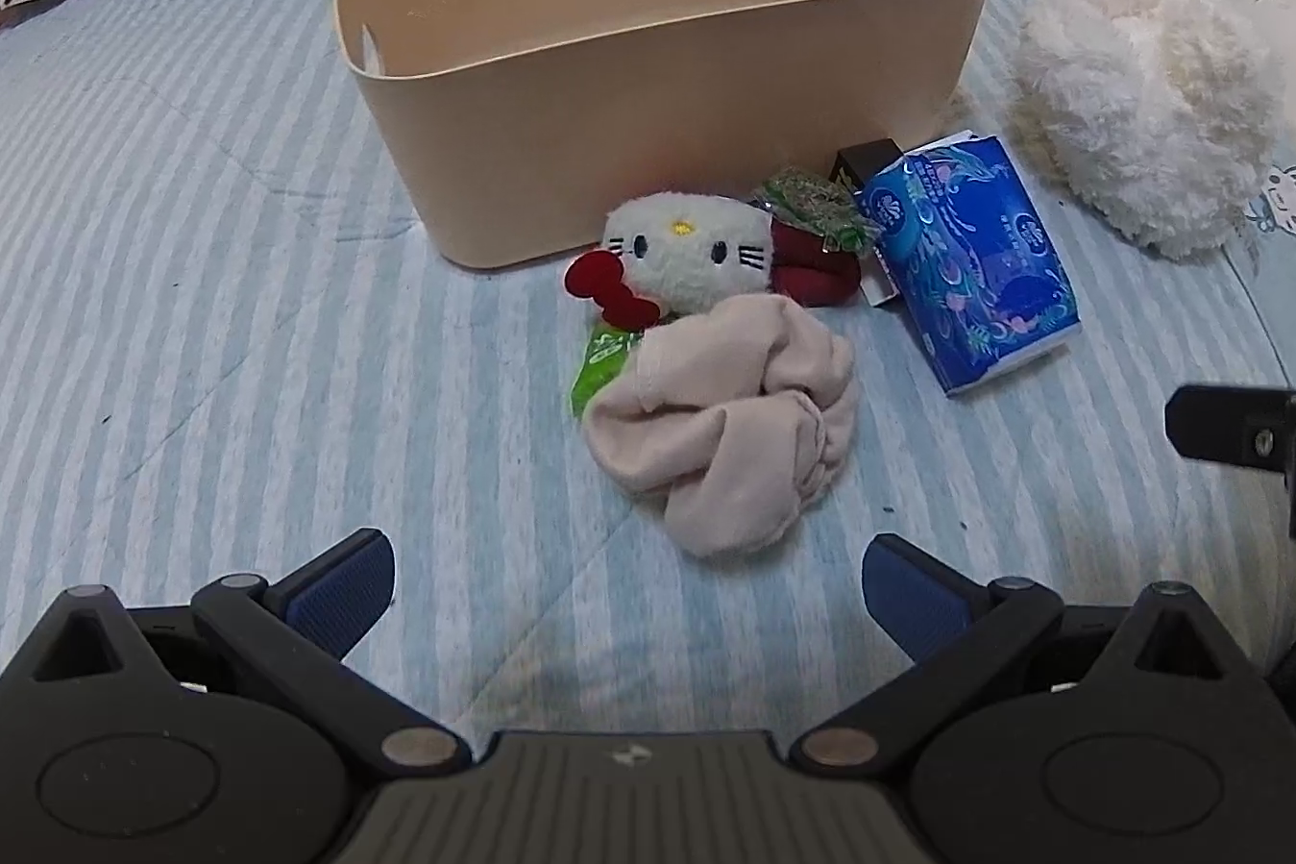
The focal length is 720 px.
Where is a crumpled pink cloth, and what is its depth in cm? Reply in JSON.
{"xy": [726, 411], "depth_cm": 19.5}
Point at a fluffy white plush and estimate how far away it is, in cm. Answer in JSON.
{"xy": [1139, 104], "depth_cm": 27.1}
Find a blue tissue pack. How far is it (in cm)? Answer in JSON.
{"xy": [970, 258], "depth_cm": 25.5}
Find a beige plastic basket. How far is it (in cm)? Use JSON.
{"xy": [658, 122], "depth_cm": 26.6}
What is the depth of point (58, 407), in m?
0.278
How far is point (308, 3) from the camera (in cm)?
46.7
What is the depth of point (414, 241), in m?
0.329
